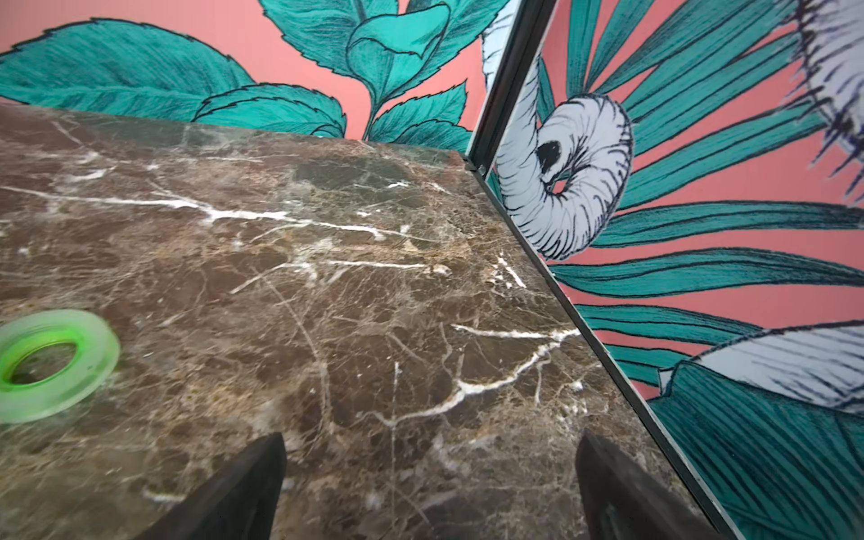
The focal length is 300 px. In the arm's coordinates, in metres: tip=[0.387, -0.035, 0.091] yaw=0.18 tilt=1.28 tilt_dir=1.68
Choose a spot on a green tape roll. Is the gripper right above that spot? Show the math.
Green tape roll: at (91, 332)
Going straight down, the gripper lands at: (390, 513)
Gap right in the image ~ -0.162 m
Gap up in the image ~ 0.063 m
Image right, in the arm's axes = (cos(yaw), sin(yaw)) = (cos(0.18), sin(0.18)) = (0.984, 0.179)
Image up, in the arm's axes = (-sin(yaw), cos(yaw)) = (-0.179, 0.984)
Move = gap right * image right + gap up * image up = -0.162 * (0.984, 0.179) + 0.063 * (-0.179, 0.984) = (-0.171, 0.033) m
Target = tip + move = (0.387, -0.035) + (-0.171, 0.033) = (0.216, -0.002) m
Distance to move = sqrt((-0.171)**2 + 0.033**2) = 0.174 m
Lined up (within 0.02 m)? 0.174 >= 0.02, so no
